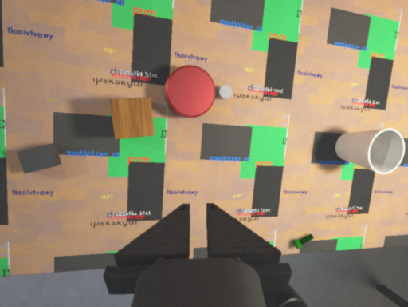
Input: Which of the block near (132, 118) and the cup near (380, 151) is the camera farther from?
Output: The cup is the farther one.
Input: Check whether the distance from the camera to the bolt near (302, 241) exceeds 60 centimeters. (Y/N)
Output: N
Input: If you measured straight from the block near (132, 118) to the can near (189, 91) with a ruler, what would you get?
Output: approx 10.3 centimeters
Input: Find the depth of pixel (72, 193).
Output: About 39.9 centimeters from the camera.
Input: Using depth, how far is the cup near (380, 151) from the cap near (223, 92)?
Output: approx 34.9 centimeters
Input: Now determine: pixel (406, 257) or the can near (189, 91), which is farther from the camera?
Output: I think pixel (406, 257).
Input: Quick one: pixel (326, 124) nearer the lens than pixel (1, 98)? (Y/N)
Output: N
